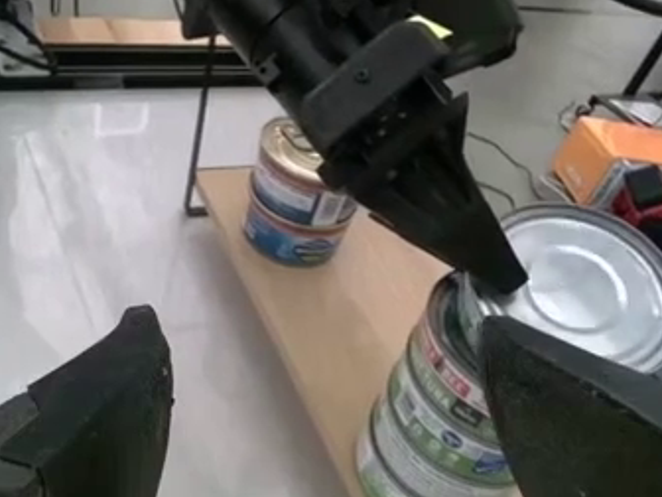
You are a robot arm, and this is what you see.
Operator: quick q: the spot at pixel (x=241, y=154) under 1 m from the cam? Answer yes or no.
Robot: yes
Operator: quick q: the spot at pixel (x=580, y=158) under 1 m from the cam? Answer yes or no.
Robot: no
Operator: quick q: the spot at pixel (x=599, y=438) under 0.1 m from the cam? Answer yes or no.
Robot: yes
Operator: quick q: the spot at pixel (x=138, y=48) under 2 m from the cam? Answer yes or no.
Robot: yes
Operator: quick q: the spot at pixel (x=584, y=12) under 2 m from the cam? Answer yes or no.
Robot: no
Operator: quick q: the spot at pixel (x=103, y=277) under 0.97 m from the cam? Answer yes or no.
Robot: yes
